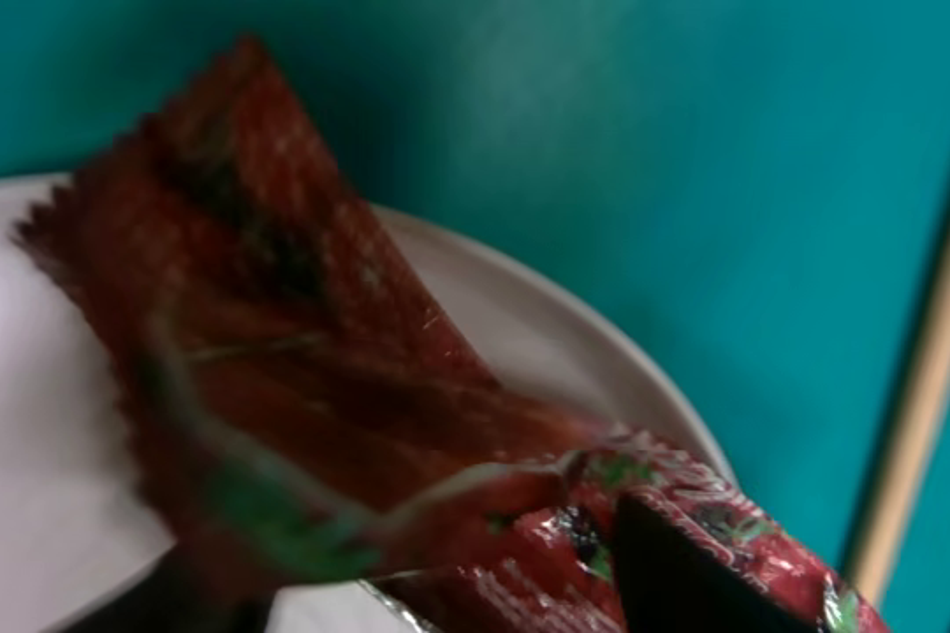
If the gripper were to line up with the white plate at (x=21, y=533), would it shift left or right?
Left
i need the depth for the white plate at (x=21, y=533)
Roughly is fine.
0.10 m
